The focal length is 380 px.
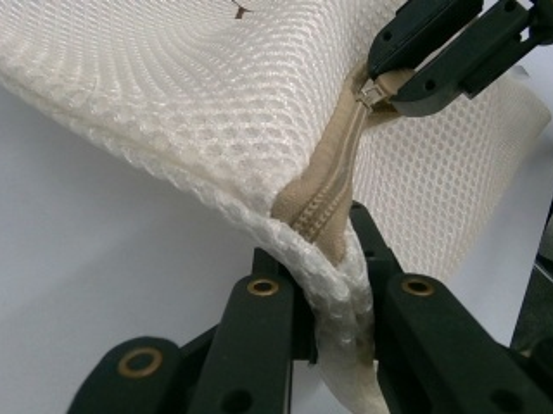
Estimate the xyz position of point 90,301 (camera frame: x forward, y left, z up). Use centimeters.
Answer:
(10.5, 5.2, -2.6)

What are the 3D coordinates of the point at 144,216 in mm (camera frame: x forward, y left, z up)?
(125, 44, -3)

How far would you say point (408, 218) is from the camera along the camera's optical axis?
15.2cm

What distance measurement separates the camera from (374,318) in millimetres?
72

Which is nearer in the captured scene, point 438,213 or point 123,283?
point 123,283

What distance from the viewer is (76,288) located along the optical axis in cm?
10.5

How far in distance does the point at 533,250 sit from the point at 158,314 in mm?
187

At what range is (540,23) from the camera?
95mm

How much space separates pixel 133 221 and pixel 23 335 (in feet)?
0.14

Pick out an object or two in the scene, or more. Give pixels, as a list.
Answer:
- zipper (329, 202)
- mesh bag (199, 104)

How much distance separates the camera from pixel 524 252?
189 millimetres

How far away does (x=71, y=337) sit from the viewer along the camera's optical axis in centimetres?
9.9

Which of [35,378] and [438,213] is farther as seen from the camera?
[438,213]

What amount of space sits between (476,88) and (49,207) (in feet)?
0.43

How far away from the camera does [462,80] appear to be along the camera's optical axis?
0.343ft

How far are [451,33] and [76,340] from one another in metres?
0.14

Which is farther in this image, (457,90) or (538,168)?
(538,168)

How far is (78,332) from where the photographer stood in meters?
0.10
